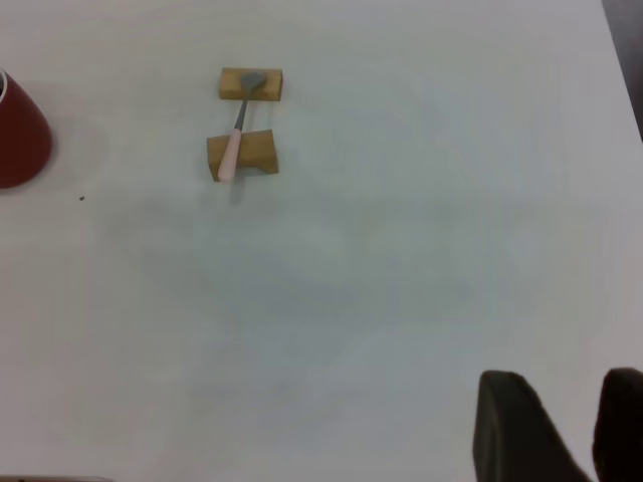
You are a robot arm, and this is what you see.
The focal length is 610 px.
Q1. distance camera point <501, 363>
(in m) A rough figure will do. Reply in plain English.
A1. It's about 0.49 m away.

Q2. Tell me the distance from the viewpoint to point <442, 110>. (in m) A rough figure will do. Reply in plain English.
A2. I'd estimate 0.62 m.

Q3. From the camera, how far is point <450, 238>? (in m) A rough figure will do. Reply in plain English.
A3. It's roughly 0.54 m from the lens.

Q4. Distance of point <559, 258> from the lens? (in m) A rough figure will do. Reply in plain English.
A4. Roughly 0.53 m from the viewpoint.

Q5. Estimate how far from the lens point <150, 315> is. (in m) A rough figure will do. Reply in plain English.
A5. Maybe 0.51 m.

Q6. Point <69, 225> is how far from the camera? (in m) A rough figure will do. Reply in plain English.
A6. Somewhere near 0.55 m.

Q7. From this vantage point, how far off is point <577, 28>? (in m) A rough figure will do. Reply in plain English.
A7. Roughly 0.67 m.

